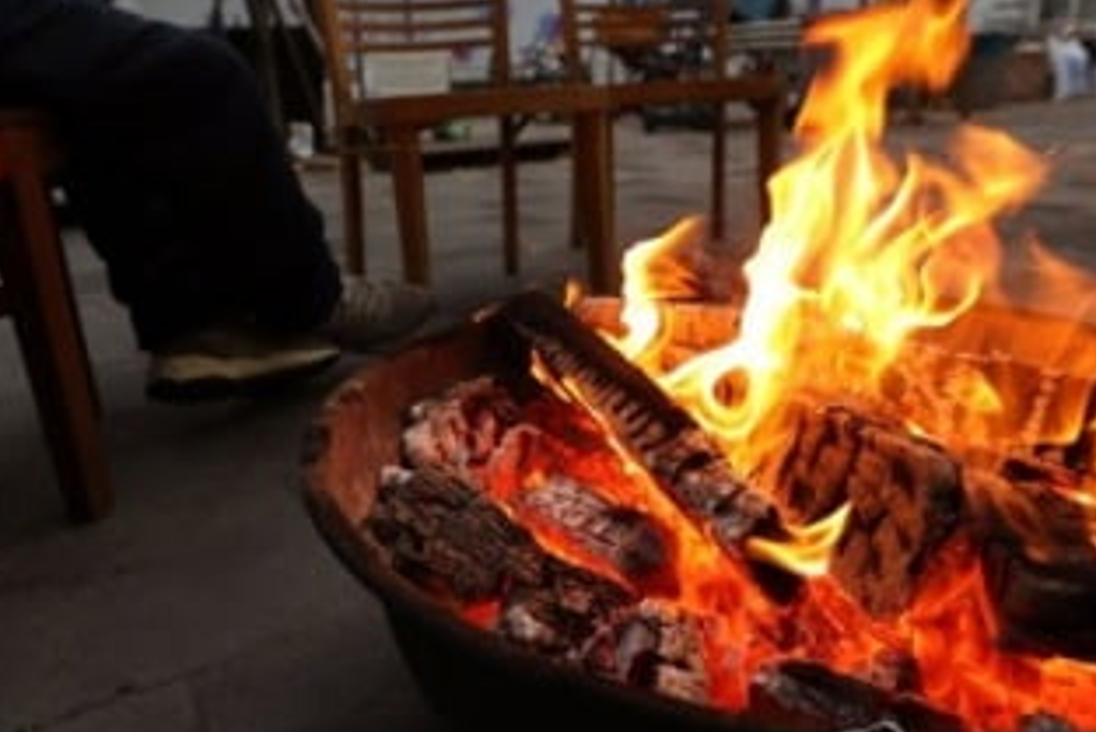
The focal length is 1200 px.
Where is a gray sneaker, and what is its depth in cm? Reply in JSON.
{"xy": [236, 362], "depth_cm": 135.3}
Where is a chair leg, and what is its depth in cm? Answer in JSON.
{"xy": [50, 337], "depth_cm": 115.0}
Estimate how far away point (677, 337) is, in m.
1.034
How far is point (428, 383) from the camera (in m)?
0.988
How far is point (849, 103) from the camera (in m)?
1.073
